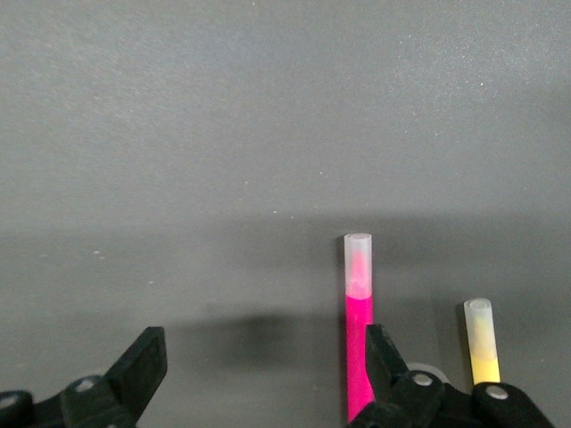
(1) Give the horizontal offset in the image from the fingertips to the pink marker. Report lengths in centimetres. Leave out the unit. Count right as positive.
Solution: 5.0
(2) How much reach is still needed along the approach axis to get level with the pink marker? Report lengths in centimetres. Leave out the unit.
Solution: 3.6
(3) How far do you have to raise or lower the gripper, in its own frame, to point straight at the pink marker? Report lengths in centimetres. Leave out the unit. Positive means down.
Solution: -4.5
